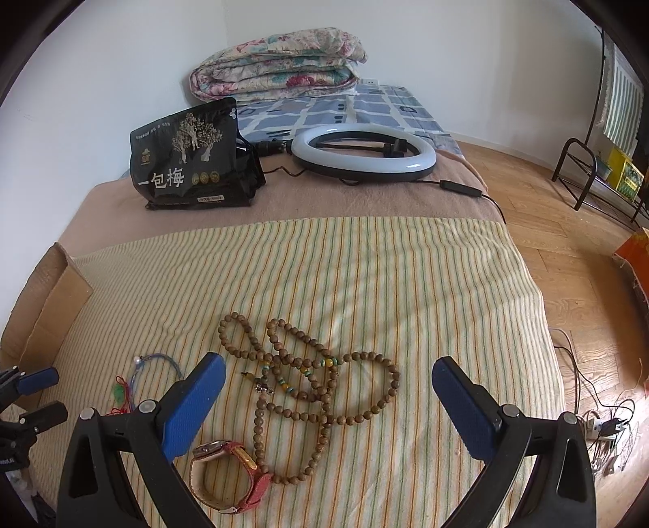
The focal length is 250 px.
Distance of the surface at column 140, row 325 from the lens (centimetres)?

21.2 cm

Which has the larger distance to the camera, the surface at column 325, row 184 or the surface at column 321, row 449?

the surface at column 325, row 184

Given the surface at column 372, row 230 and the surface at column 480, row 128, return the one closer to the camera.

the surface at column 372, row 230

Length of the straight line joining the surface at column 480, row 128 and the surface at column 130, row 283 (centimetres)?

182.0 cm

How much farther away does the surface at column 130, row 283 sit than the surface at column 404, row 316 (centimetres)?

4.5 cm

